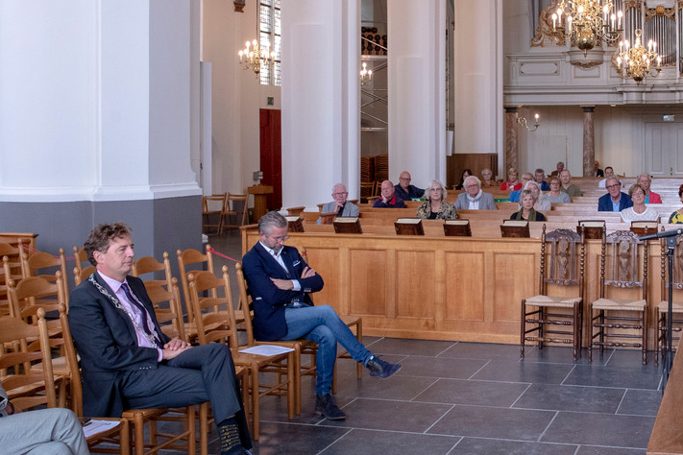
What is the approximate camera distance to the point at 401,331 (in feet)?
26.6

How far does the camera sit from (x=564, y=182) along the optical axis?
15.3 m

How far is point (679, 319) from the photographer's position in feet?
24.3

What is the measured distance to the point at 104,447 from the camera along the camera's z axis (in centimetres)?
456

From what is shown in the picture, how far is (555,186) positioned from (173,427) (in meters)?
7.89

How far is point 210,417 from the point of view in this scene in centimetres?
521

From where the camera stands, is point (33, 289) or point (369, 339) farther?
point (369, 339)

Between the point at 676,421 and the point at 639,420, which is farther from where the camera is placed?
the point at 639,420

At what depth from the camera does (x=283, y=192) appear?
12.5 meters

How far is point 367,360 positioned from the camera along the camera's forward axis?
6000mm

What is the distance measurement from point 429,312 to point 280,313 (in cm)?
258

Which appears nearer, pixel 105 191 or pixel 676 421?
pixel 676 421

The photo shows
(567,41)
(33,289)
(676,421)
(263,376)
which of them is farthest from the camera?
(567,41)

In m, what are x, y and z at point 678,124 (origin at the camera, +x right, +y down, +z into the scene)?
(8.02, -2.46, 22.51)

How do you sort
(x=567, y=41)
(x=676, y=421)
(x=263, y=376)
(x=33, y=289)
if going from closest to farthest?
(x=676, y=421)
(x=33, y=289)
(x=263, y=376)
(x=567, y=41)

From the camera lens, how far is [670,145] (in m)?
22.6

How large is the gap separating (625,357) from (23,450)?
5.07 m

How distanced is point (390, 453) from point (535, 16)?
19.3 meters

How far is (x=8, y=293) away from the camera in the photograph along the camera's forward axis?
4.85 metres

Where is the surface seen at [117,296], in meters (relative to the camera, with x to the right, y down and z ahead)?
(-1.00, 0.31, 4.34)

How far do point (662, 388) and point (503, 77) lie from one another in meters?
16.1

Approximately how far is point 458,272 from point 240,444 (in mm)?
3903

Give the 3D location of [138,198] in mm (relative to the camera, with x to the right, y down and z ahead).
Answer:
(-1602, -232, 7675)
